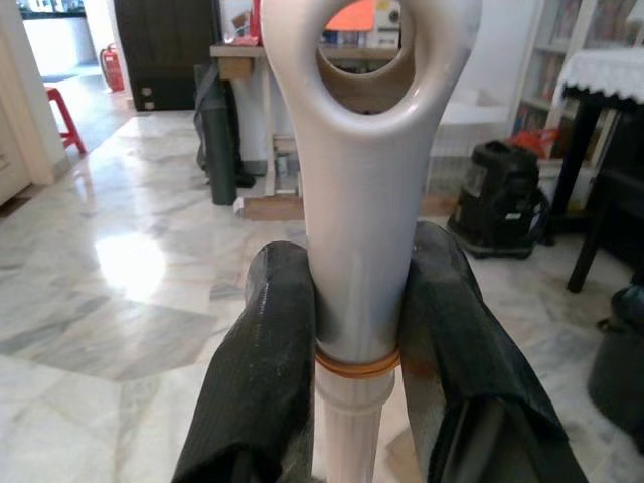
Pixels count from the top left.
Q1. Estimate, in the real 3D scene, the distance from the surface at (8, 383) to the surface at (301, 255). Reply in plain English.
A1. Measured point to point, the surface at (8, 383) and the surface at (301, 255) are 128.2 centimeters apart.

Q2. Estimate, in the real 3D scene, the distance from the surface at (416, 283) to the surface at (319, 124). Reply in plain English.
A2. Measured point to point, the surface at (416, 283) and the surface at (319, 124) are 3.8 centimeters apart.

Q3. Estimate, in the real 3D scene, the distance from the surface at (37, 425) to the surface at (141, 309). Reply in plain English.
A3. Measured point to point, the surface at (37, 425) and the surface at (141, 309) are 40.8 centimeters apart.

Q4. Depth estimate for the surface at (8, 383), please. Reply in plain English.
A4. Looking through the camera, the surface at (8, 383) is about 102.3 centimeters away.

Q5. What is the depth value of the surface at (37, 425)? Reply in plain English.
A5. The camera is separated from the surface at (37, 425) by 93.5 centimeters.

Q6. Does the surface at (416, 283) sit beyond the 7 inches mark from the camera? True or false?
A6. false

